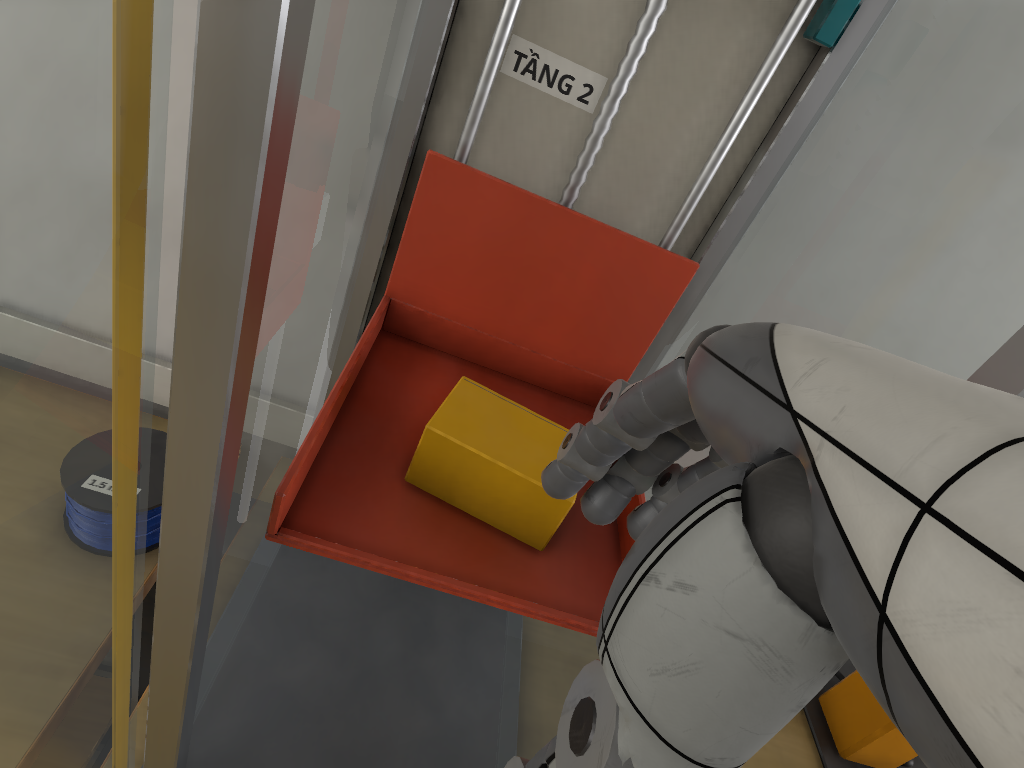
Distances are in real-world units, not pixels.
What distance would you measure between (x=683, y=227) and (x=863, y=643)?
1.286 ft

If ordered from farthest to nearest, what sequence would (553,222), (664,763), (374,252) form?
1. (374,252)
2. (553,222)
3. (664,763)

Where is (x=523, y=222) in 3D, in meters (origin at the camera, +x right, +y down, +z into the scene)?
(0.008, -0.110, 0.395)

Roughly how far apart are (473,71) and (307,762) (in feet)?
1.800

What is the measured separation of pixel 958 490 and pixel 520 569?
28.0 cm

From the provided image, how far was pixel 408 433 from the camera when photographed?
370 mm

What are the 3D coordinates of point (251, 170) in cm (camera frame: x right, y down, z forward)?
(-6.9, -5.6, 15.4)

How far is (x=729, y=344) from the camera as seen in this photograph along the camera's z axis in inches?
4.57

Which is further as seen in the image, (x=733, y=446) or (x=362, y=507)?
(x=362, y=507)

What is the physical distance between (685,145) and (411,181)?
0.667 ft

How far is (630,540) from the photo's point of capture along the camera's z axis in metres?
0.351

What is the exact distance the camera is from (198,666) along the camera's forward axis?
0.318 metres

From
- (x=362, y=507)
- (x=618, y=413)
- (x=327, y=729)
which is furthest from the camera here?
(x=327, y=729)

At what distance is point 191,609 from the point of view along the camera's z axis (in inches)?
10.54

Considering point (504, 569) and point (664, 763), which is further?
point (504, 569)

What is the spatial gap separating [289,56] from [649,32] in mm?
280

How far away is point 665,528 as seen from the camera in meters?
0.089

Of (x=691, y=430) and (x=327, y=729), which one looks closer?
(x=691, y=430)

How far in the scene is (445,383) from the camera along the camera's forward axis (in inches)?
16.79

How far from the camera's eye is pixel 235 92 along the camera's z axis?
0.143 meters

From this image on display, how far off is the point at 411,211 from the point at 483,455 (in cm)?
18.4

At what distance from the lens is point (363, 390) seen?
38.6 centimetres

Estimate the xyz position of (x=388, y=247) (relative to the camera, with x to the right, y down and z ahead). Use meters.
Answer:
(-0.101, -0.111, 0.475)
